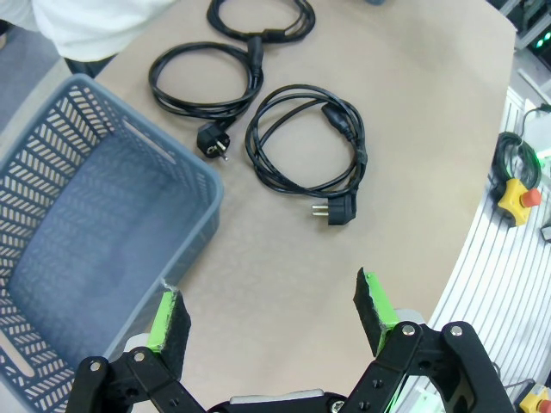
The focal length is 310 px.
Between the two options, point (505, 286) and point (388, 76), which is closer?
point (388, 76)

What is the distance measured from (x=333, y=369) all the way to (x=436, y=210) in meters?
0.258

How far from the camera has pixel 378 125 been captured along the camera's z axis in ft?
1.384

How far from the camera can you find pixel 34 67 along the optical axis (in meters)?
1.062

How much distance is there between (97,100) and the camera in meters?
0.287

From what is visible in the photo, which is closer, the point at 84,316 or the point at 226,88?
the point at 84,316

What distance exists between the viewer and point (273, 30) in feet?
1.325

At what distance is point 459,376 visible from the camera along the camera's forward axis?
0.077 m

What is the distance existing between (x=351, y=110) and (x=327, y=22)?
18.9cm

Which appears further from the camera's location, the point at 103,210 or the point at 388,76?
the point at 388,76

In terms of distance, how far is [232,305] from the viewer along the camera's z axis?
0.353 meters

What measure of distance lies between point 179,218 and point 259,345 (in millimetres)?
180

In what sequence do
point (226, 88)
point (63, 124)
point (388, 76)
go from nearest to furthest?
1. point (63, 124)
2. point (226, 88)
3. point (388, 76)

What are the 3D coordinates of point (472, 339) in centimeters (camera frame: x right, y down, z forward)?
(6.6, 4.3, 8.5)

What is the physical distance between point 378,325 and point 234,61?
1.383ft

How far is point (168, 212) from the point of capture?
14.41 inches

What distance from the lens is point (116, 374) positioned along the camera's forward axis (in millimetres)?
87

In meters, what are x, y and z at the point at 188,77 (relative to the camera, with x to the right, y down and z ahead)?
(-0.127, -0.193, 0.409)

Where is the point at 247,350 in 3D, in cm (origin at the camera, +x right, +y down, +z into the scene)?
(-3.5, 16.4, 34.3)

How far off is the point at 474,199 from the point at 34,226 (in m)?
0.638

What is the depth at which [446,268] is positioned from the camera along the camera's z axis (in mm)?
389

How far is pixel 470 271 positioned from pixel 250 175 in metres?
0.481

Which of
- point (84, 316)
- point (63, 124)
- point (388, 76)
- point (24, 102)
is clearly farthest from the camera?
point (24, 102)
